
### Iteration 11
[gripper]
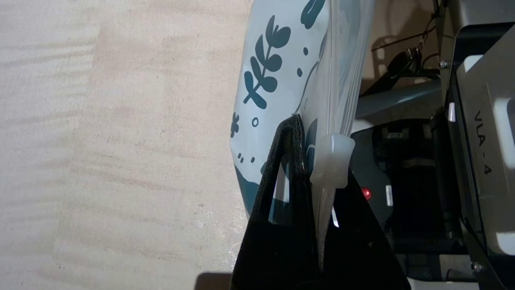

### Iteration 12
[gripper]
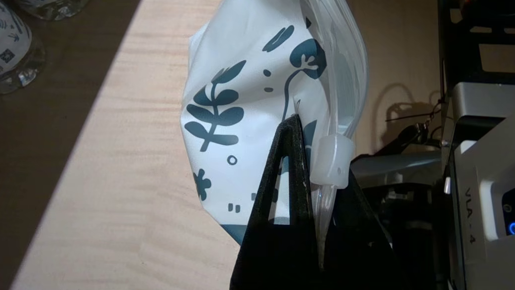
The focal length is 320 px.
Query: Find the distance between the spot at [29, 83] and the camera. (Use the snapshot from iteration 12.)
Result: around 291 mm
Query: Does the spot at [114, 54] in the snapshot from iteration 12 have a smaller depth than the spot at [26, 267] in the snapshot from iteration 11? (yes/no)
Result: no
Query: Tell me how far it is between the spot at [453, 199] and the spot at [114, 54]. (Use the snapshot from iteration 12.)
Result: around 404 mm
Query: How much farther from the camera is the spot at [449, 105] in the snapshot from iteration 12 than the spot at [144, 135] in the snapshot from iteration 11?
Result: 252 mm
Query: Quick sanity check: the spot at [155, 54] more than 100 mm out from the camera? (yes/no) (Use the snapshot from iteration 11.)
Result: yes
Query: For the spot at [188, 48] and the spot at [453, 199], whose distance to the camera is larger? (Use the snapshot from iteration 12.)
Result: the spot at [453, 199]
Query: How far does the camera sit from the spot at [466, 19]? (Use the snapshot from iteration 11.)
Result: around 325 mm
